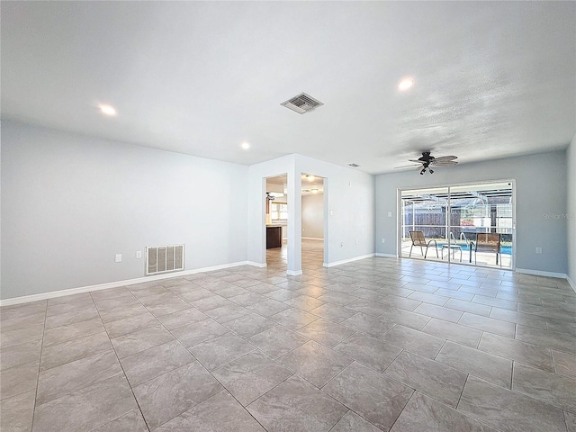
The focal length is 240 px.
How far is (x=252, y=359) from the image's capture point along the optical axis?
2.05 m

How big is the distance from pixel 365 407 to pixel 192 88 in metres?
3.12

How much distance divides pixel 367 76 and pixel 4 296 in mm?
5344

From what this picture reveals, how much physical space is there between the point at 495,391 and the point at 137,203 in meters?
5.25

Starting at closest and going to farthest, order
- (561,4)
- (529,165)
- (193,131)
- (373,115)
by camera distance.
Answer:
(561,4)
(373,115)
(193,131)
(529,165)

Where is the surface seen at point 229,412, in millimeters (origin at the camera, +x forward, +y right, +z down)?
(1479, -355, 1203)

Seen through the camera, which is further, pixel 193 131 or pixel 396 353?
pixel 193 131

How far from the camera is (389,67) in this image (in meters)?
2.17

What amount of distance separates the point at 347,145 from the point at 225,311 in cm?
353

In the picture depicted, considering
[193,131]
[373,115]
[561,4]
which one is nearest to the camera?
[561,4]

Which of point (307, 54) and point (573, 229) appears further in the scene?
point (573, 229)

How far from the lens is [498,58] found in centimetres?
204

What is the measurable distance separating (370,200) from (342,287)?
415 centimetres

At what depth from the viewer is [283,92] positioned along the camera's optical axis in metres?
2.60

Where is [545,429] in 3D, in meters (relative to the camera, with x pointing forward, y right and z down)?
(1.36, 1.45, 1.20)

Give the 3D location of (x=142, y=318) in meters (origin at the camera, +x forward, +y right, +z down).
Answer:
(2.91, -1.75, 1.23)

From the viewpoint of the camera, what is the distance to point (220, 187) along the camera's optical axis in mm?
5711

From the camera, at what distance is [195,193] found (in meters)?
5.29

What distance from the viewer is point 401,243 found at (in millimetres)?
7383

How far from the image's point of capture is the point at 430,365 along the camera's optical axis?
6.41 ft

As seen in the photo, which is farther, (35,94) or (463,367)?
(35,94)

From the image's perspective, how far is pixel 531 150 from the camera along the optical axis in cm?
484

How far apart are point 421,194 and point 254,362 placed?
686 cm
